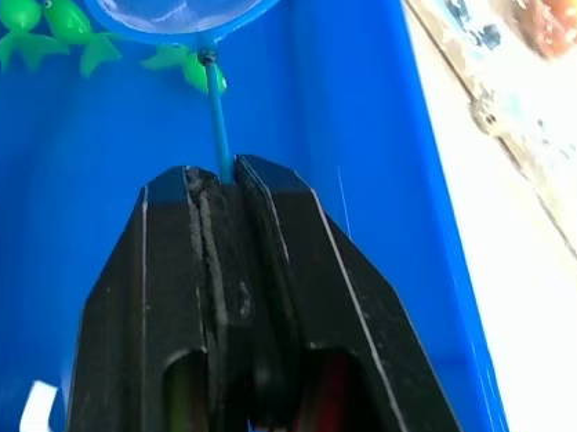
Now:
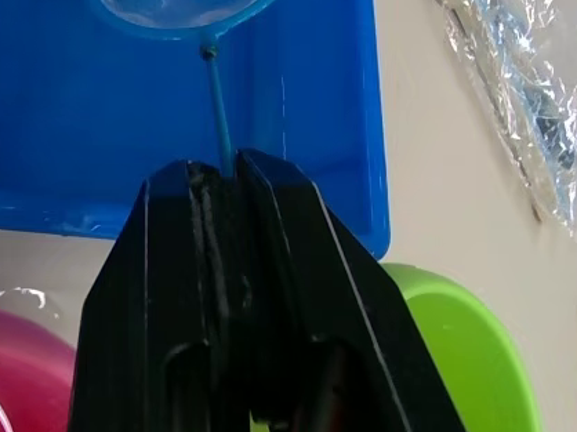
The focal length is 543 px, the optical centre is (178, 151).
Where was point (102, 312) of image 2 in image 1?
on the gripper
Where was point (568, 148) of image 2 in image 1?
out of view
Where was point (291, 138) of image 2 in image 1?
hidden
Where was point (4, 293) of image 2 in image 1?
out of view
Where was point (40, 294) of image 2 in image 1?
out of view
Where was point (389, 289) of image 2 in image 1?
on the gripper
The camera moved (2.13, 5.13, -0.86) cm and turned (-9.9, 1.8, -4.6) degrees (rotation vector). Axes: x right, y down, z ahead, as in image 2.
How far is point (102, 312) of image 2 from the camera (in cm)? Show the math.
In image 1: it moves with the camera, so can't triangulate
Estimated depth ≈ 6.2 cm
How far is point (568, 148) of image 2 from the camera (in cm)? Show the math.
In image 1: out of view, so can't triangulate
Estimated depth ≈ 46.8 cm
